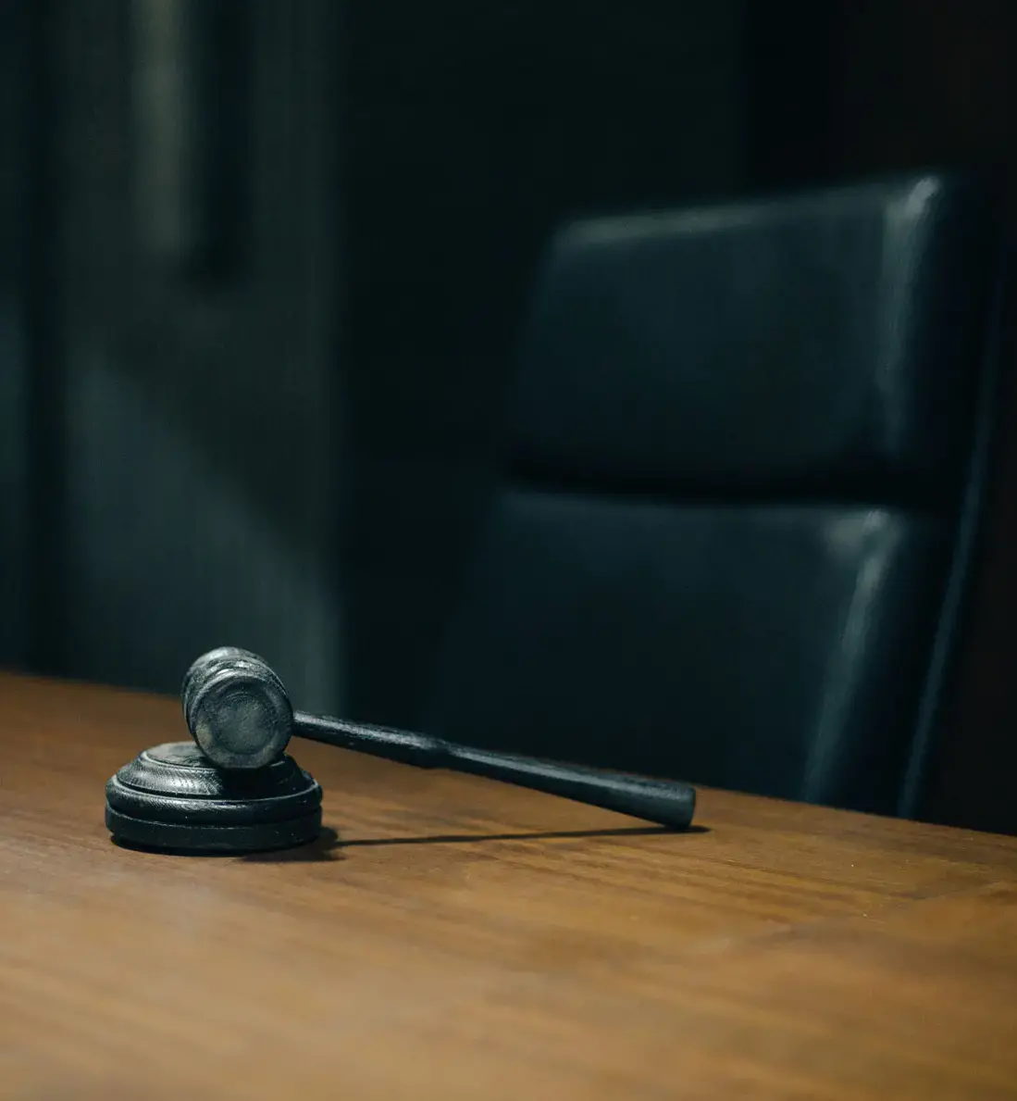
How broad is the gavel head near (237,708) (meters)? A rough figure will do. -> 0.06 m.
how far apart the gavel head near (237,708) and the gavel handle near (512,770)
Give it in meters. A rough figure will do. -> 0.14 m.
